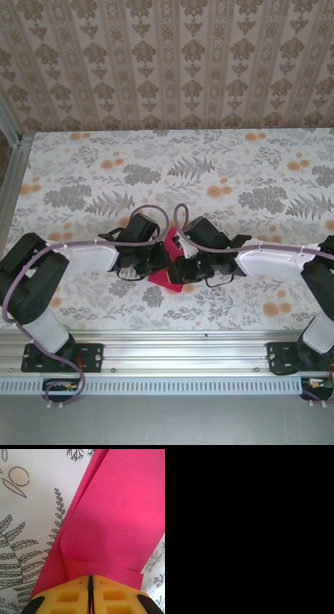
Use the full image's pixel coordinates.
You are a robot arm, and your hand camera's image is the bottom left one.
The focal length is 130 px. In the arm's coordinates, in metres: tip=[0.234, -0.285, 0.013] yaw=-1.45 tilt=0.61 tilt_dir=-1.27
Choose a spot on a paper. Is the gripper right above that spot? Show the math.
Paper: pixel (121, 510)
Where the gripper would land: (89, 579)
Error right in the image ≈ 0.026 m
Error up in the image ≈ 0.046 m
Image right, in the arm's axes = (cos(yaw), sin(yaw)) = (cos(-1.45), sin(-1.45)) = (0.121, -0.993)
Image up, in the arm's axes = (-sin(yaw), cos(yaw)) = (0.993, 0.121)
Move = error right · image right + error up · image up = 0.026 · (0.121, -0.993) + 0.046 · (0.993, 0.121) = (0.049, -0.020) m
Target = tip + move = (0.234, -0.285) + (0.049, -0.020) = (0.283, -0.305) m
Length of the move = √(0.049² + (-0.020)²) = 0.053 m
Lined up (within 0.02 m)? 0.053 ≥ 0.02, so no
